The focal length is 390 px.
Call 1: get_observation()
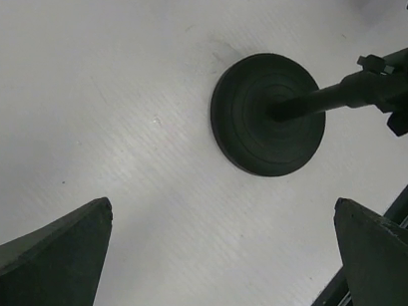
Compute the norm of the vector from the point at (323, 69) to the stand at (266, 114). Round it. About 9 centimetres
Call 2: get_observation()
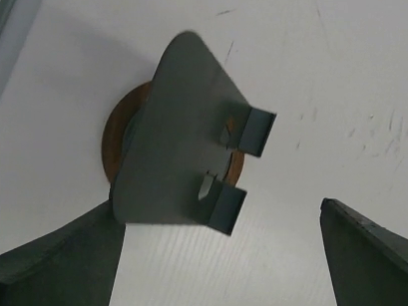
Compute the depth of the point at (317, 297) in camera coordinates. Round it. About 29 centimetres
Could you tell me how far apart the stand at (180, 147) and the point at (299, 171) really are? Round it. About 16 centimetres
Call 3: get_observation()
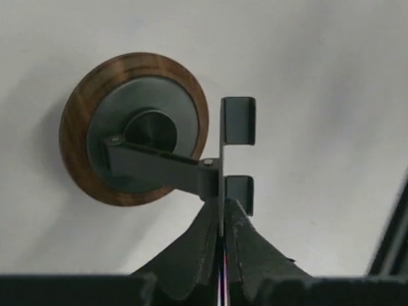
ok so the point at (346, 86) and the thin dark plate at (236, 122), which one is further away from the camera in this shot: The point at (346, 86)
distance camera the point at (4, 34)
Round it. About 25 centimetres
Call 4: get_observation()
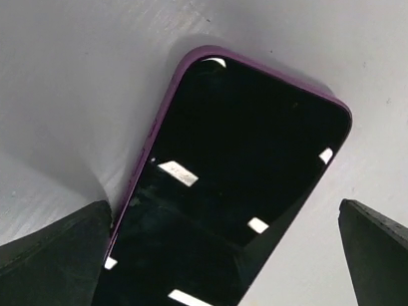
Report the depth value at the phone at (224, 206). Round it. About 15 centimetres
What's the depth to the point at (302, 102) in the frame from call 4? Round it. About 14 centimetres
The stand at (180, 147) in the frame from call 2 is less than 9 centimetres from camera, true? No
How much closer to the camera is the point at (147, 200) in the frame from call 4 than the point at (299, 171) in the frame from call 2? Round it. 14 centimetres
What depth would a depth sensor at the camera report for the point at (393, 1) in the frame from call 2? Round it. About 31 centimetres
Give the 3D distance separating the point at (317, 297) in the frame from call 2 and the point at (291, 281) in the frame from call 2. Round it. About 3 centimetres
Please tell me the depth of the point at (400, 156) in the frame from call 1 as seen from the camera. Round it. About 41 centimetres
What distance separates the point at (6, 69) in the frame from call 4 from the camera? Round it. About 12 centimetres
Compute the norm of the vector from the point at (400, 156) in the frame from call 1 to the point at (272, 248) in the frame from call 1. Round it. About 18 centimetres
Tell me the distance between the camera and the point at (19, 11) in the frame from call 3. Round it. About 26 centimetres
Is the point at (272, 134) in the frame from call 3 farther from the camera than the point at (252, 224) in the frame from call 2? Yes
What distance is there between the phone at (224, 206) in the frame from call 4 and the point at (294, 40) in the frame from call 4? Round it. About 7 centimetres
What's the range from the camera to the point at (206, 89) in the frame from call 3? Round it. About 31 centimetres
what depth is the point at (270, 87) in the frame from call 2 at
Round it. About 28 centimetres
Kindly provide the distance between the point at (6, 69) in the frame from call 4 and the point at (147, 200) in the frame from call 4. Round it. About 6 centimetres
